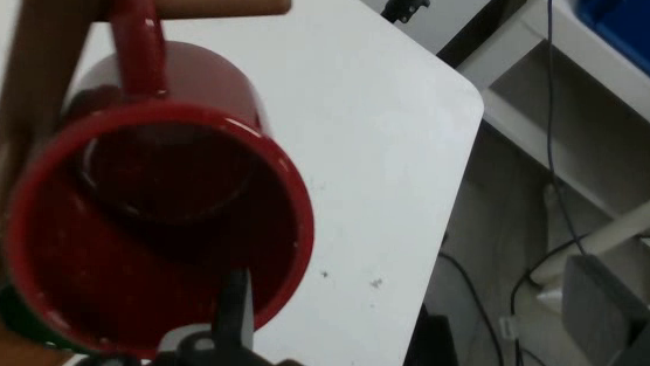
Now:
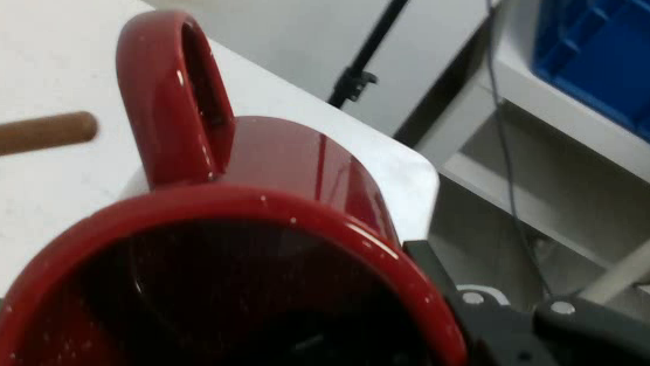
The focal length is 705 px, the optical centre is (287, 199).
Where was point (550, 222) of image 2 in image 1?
[566, 167]
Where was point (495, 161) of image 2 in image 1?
[525, 101]
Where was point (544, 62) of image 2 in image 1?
[588, 7]
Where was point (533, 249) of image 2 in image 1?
[544, 193]
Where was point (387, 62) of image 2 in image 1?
out of view
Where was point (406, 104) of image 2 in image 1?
[445, 34]
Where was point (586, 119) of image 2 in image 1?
[620, 69]
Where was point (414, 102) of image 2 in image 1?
[454, 33]
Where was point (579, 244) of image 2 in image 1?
[591, 191]
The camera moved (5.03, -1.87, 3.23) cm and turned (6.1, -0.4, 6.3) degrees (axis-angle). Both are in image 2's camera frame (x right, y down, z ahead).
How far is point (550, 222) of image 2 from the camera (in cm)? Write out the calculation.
Match in image 1: (566, 167)
Lens distortion: small
Corrected for the turn = (566, 167) rotated by (-6.1, 0.4, -6.3) degrees = (570, 211)
Disparity in x = 570 - 550 = 20 px
Pixels from centre = 570 - 287 = 283 px
Depth = (focal length * move right - pixels from centre * move ahead) / disparity = (705 * 5.03 - 283 * 3.23) / 20 = (3546.15 - 914.09) / 20 = 2632.06 / 20 = 131.6 cm
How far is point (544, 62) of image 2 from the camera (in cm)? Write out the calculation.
Match in image 1: (588, 7)
Lens distortion: small
Corrected for the turn = (588, 7) rotated by (-6.1, 0.4, -6.3) degrees = (568, 54)
Disparity in x = 568 - 544 = 24 px
Pixels from centre = 568 - 287 = 281 px
Depth = (focal length * move right - pixels from centre * move ahead) / disparity = (705 * 5.03 - 281 * 3.23) / 24 = (3546.15 - 907.63) / 24 = 2638.52 / 24 = 109.9 cm
